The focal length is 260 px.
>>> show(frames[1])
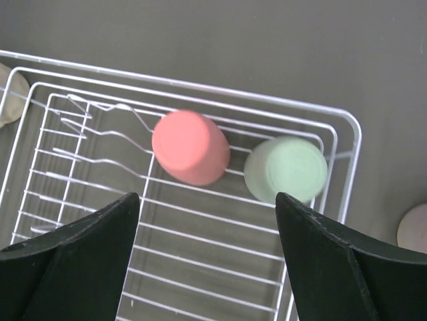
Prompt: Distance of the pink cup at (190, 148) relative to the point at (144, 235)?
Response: Approx. 183 mm

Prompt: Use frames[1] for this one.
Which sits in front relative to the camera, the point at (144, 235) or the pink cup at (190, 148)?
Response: The pink cup at (190, 148)

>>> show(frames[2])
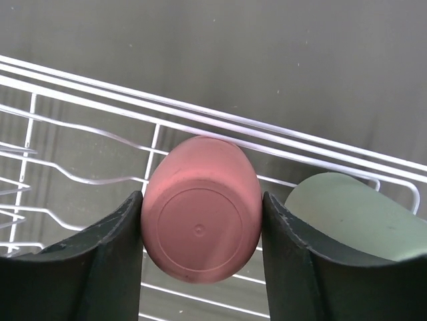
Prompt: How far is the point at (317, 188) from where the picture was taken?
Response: Approx. 192 mm

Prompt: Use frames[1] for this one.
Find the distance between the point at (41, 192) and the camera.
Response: Approx. 374 mm

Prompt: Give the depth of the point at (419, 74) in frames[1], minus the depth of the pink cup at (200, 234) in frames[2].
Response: 210 mm

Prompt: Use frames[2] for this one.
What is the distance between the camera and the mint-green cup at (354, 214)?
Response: Approx. 146 mm

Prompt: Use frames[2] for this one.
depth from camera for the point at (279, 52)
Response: Approx. 218 mm

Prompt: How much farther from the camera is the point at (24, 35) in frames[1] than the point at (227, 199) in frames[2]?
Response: 291 mm

